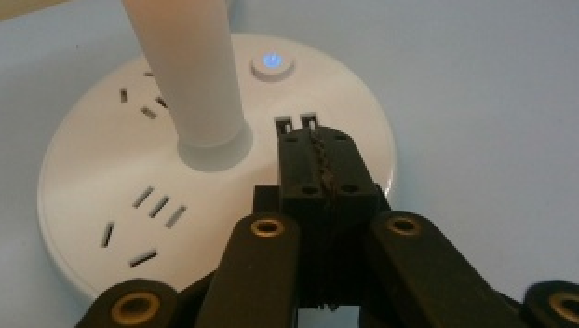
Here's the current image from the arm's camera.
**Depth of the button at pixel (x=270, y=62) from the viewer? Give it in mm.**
149 mm.

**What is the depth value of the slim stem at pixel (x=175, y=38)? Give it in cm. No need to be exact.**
9 cm.

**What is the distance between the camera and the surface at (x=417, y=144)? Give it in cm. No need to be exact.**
17 cm.

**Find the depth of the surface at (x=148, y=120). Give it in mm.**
137 mm.

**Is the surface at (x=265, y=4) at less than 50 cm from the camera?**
Yes.

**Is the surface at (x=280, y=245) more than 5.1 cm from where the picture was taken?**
Yes.

